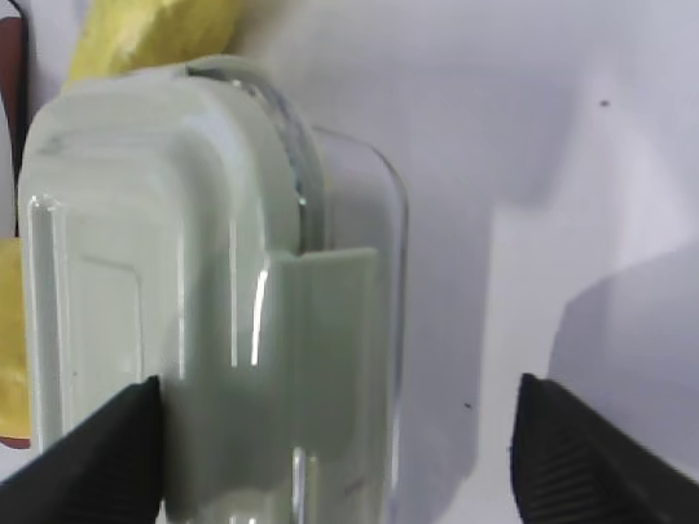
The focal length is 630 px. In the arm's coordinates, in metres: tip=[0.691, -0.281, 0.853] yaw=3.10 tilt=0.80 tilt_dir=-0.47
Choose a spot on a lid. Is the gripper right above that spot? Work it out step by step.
Lid: at (187, 324)
Spot straight below the gripper: (338, 420)
Gap right in the image ≈ -0.009 m
Gap up in the image ≈ 0.021 m
Image right, in the arm's axes = (cos(yaw), sin(yaw)) = (cos(3.10), sin(3.10)) = (-0.999, 0.042)
Image up, in the arm's axes = (-sin(yaw), cos(yaw)) = (-0.042, -0.999)
Move = gap right * image right + gap up * image up = -0.009 * (-0.999, 0.042) + 0.021 * (-0.042, -0.999) = (0.008, -0.021) m
Goal = tip + move = (0.691, -0.281) + (0.008, -0.021) = (0.699, -0.302) m
Distance to move = sqrt(0.008^2 + (-0.021)^2) = 0.022 m
Lined up (within 0.02 m)? 0.022 >= 0.02, so no
